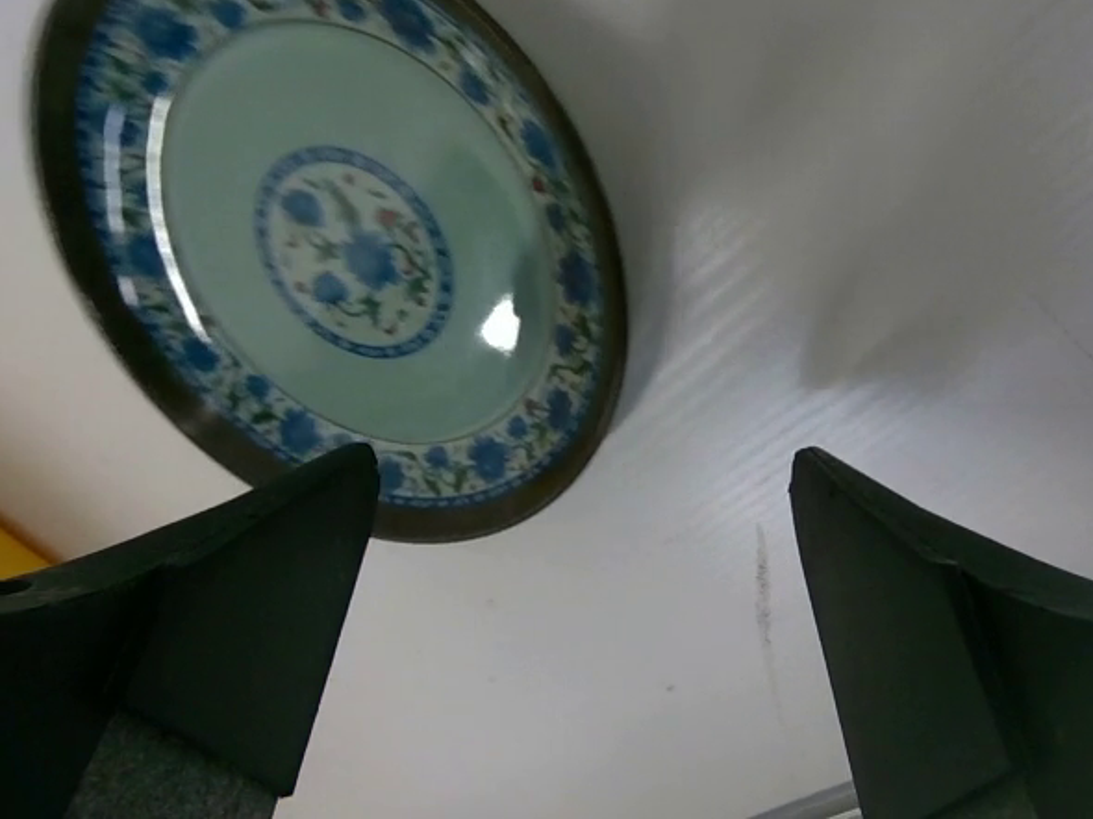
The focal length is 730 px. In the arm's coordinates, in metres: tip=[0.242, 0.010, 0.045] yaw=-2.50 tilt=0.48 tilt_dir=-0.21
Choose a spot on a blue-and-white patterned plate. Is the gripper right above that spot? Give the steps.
Blue-and-white patterned plate: pixel (336, 230)
Going straight down, the gripper lands at: (605, 423)
Gap right in the picture ≈ -0.071 m
Gap up in the picture ≈ 0.034 m
Picture right, in the arm's axes = (cos(yaw), sin(yaw)) = (cos(-2.50), sin(-2.50)) = (-0.801, -0.598)
Picture up, in the arm's axes = (-sin(yaw), cos(yaw)) = (0.598, -0.801)
Move = gap right × picture right + gap up × picture up = -0.071 × (-0.801, -0.598) + 0.034 × (0.598, -0.801) = (0.077, 0.015) m
New position = tip + move = (0.242, 0.010) + (0.077, 0.015) = (0.319, 0.025) m
Length of the move = √(0.077² + 0.015²) = 0.078 m
Lined up (within 0.02 m)? 0.078 ≥ 0.02, so no
